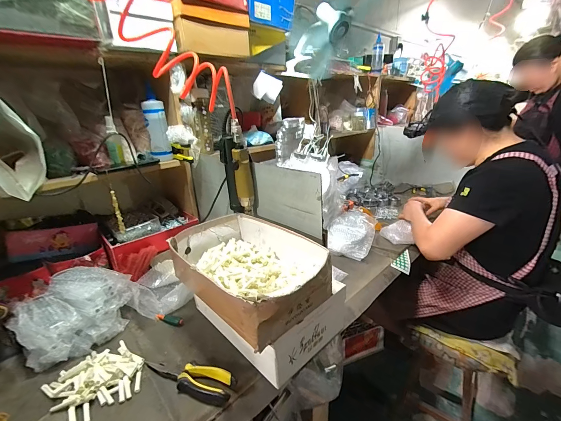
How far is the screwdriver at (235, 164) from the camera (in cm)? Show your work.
Edge pixels: (228, 113), (248, 214)
Physical size across the line of sight ≈ 23.9 cm
Size in pixels = √((248 - 228)² + (214 - 113)²) = 103 px
Focal length ≈ 270 px
Depth = focal length × physical size / size in pixels = 270 × 23.9 / 103 = 62.7 cm
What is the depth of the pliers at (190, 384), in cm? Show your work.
Edge pixels: (145, 362), (229, 387)
Physical size across the line of sight ≈ 14.9 cm
Size in pixels = √((229 - 145)² + (387 - 362)²) = 88 px
Depth = focal length × physical size / size in pixels = 270 × 14.9 / 88 = 45.7 cm
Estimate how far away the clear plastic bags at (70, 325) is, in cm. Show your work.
Edge pixels: (24, 352), (135, 283)
Physical size across the line of sight ≈ 27.6 cm
Size in pixels = √((135 - 24)² + (352 - 283)²) = 131 px
Depth = focal length × physical size / size in pixels = 270 × 27.6 / 131 = 56.9 cm
